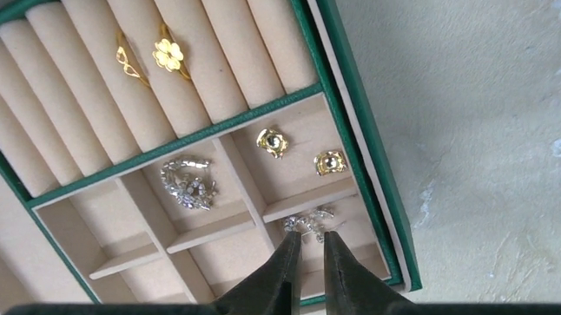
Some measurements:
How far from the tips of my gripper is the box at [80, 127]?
about 4.2 inches
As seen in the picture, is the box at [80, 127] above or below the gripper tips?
above
